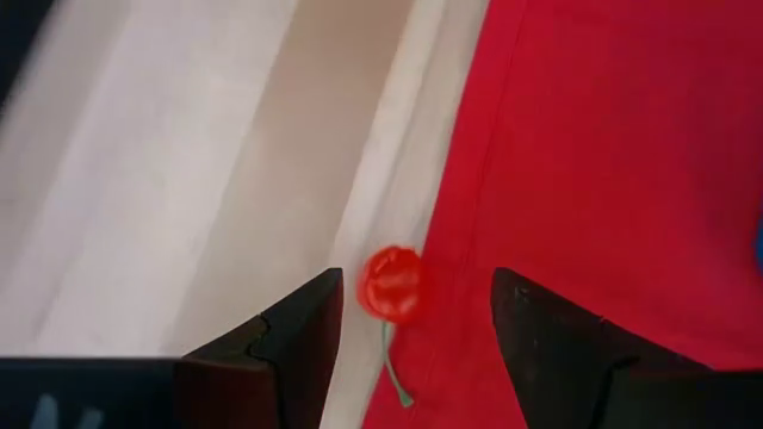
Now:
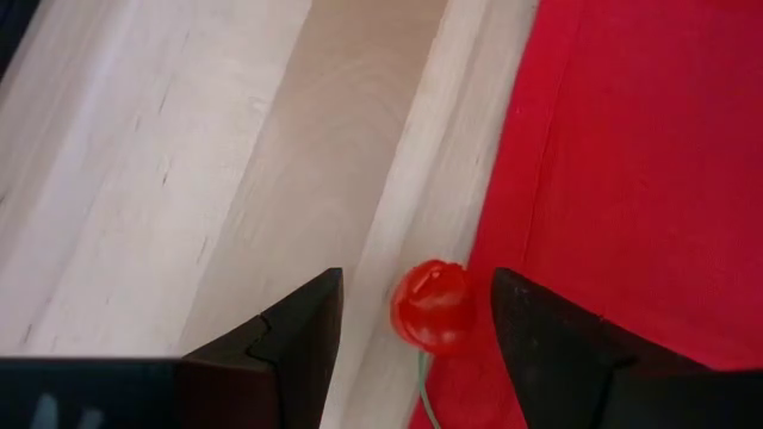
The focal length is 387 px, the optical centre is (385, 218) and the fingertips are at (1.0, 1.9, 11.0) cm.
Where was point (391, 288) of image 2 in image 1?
[357, 271]
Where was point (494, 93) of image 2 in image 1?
[444, 106]
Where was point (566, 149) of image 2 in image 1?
[505, 152]
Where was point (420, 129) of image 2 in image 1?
[381, 138]
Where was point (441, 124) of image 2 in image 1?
[399, 134]
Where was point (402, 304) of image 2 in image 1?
[365, 283]
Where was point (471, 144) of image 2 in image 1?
[425, 151]
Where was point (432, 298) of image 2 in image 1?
[390, 277]
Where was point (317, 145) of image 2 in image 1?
[293, 154]
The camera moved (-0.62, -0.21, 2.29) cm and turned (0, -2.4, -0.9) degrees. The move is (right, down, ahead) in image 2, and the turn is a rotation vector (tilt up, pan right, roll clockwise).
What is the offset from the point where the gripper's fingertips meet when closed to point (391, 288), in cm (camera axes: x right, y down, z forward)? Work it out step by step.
Same point in image 1: (357, 271)
Lens distortion: small
With the camera's turn undone = (357, 271) rotated by (0, 2.4, 0.9) degrees = (372, 271)
Disparity in x = 372 - 391 = -19 px
Pixels from centre = 372 - 385 = -13 px
Depth = (focal length * move right - pixels from centre * move ahead) / disparity = (387 * (-0.62) - (-13) * 2.29) / (-19) = (-239.94 - (-29.77)) / (-19) = -210.17 / (-19) = 11.1 cm
Right of the camera = (x - centre x) * depth / focal length = (391 - 385) * 11.1 / 387 = 0.2 cm
Down from the camera = (y - centre y) * depth / focal length = (288 - 218) * 11.1 / 387 = 2.0 cm
From the fingertips = (right, down, depth) - fingertips = (0.2, 2.0, 11.1) - (1.0, 1.9, 11.0) = (-0.8, 0.1, 0.1) cm
Would closing now pinch that exact spot? yes
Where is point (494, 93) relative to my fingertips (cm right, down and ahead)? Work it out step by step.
Same point in image 1: (444, 106)
Lens distortion: small
With the camera's turn undone = (444, 106) rotated by (0, 2.4, 0.9) degrees = (462, 106)
Disparity in x = 462 - 494 = -32 px
Pixels from centre = 462 - 385 = 77 px
Depth = (focal length * move right - pixels from centre * move ahead) / disparity = (387 * (-0.62) - 77 * 2.29) / (-32) = (-239.94 - 176.33) / (-32) = -416.27 / (-32) = 13.0 cm
Right of the camera = (x - centre x) * depth / focal length = (494 - 385) * 13.0 / 387 = 3.7 cm
Down from the camera = (y - centre y) * depth / focal length = (93 - 218) * 13.0 / 387 = -4.2 cm
From the fingertips = (right, down, depth) - fingertips = (3.7, -4.2, 13.0) - (1.0, 1.9, 11.0) = (2.7, -6.1, 2.0) cm
Would closing now pinch that exact spot? no
